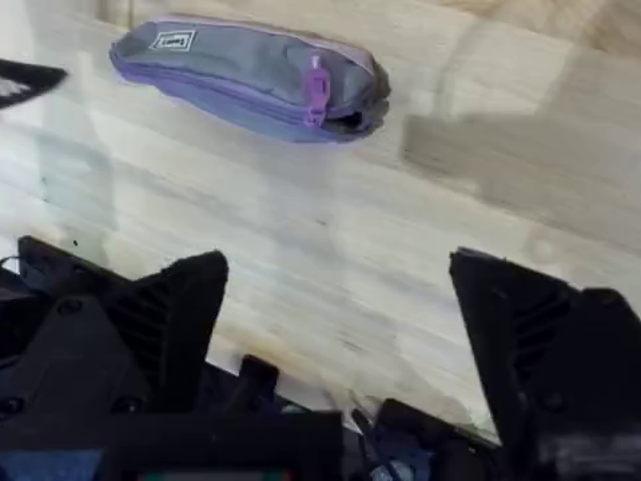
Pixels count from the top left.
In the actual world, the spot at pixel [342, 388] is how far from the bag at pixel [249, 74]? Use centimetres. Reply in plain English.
Roughly 35.4 cm.
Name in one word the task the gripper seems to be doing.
grasping
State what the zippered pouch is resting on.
a light wooden surface
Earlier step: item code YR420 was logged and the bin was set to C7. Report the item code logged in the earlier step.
YR420
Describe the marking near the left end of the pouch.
a small white-outlined rectangular label
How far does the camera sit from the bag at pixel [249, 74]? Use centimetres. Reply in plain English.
Roughly 35.6 cm from the viewpoint.
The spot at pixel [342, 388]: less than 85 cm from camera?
yes
